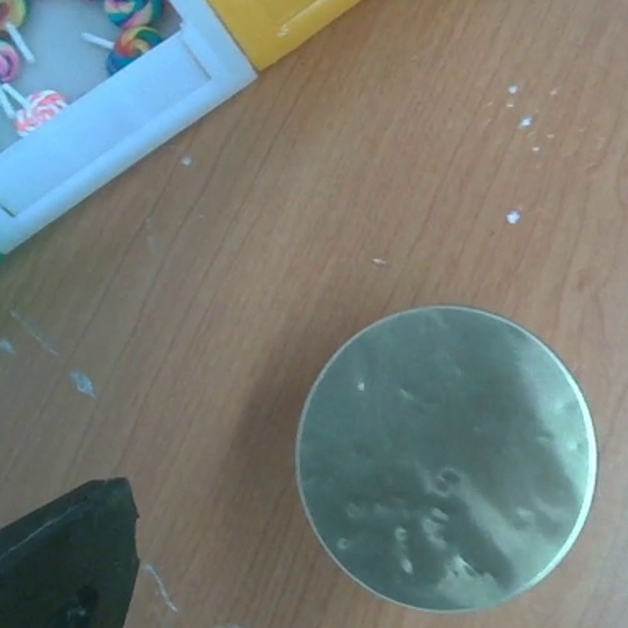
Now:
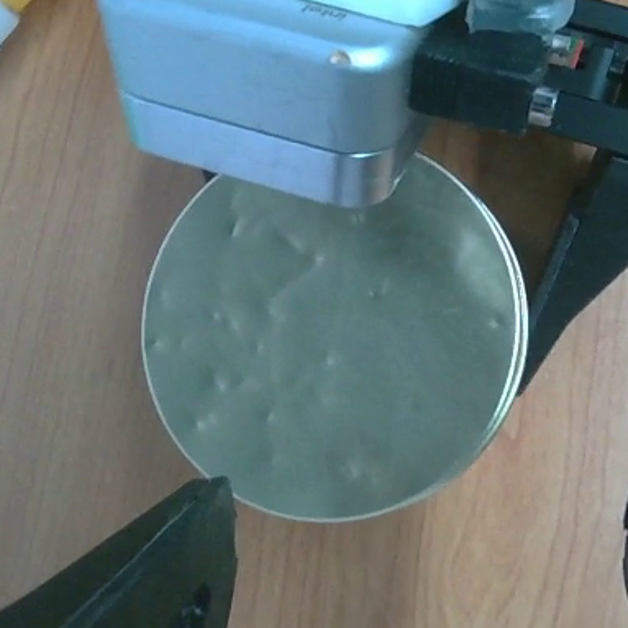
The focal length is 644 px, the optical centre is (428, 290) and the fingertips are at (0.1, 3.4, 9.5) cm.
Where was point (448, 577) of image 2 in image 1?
[492, 617]
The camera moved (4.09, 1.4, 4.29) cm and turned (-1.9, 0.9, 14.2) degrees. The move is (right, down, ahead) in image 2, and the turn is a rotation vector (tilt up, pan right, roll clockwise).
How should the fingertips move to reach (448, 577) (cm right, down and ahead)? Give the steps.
In image 1: (492, 617)
Lens distortion: small
Without the rotation = (492, 617) rotated by (1.9, -0.9, -14.2) degrees = (555, 566)
Parallax in x = 555 - 448 = 107 px
Pixels from centre = 555 - 428 = 127 px
Depth = (focal length · move right - pixels from centre · move ahead) / parallax = (644 · 4.09 - 127 · 4.29) / 107 = (2633.96 - 544.83) / 107 = 2089.13 / 107 = 19.5 cm
Right of the camera = (x - centre x) · depth / focal length = (448 - 428) · 19.5 / 644 = 0.6 cm
Down from the camera = (y - centre y) · depth / focal length = (577 - 290) · 19.5 / 644 = 8.7 cm
Offset = (right, down, depth) - fingertips = (0.6, 8.7, 19.5) - (0.1, 3.4, 9.5) = (0.5, 5.3, 10.0) cm
Between the fingers? no
